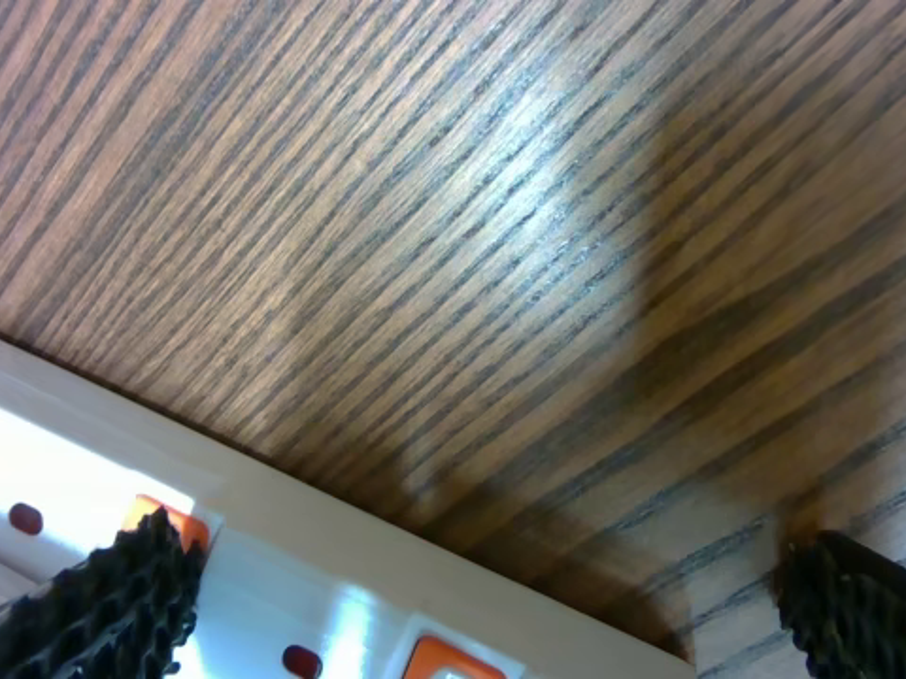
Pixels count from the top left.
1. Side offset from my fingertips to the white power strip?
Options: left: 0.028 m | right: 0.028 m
left: 0.028 m
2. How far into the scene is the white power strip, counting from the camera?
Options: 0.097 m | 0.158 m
0.097 m
